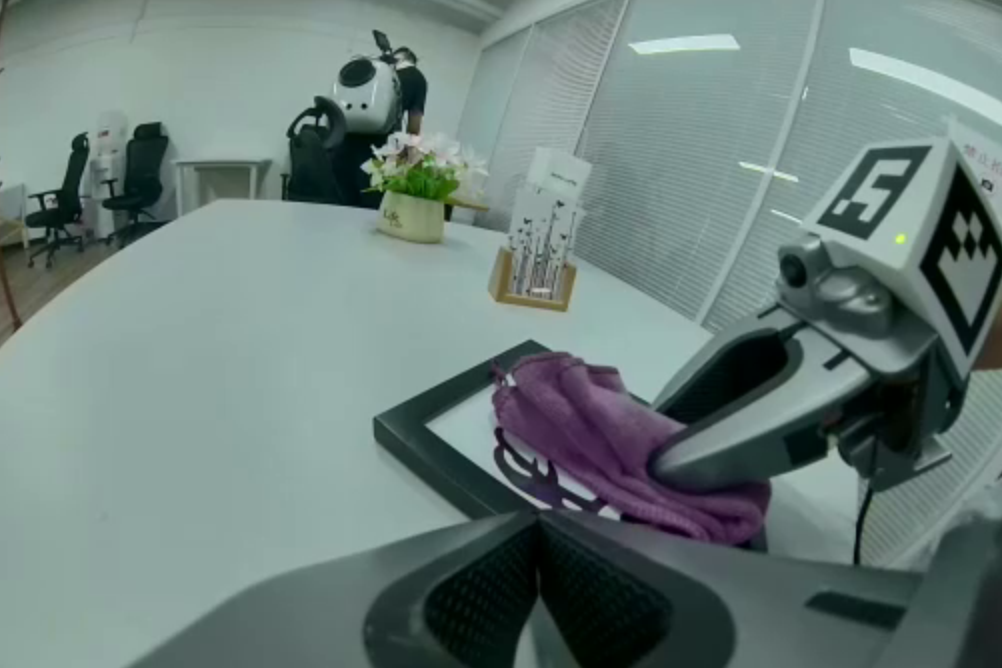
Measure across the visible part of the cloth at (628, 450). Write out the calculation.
Physical size ≈ 5.1 cm
Endpoints: (598, 498), (655, 411)
Apparent size = √((655 − 598)² + (498 − 411)²) = 104 px
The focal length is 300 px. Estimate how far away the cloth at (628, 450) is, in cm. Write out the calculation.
Depth = focal length × physical size ÷ apparent size = 300 × 5.1 ÷ 104 = 14.7 cm
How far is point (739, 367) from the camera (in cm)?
15.3
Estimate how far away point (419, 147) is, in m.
0.406
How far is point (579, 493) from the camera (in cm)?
13.9
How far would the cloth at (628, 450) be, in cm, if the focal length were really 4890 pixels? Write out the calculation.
Depth = focal length × physical size ÷ apparent size = 4890 × 5.1 ÷ 104 = 239.8 cm
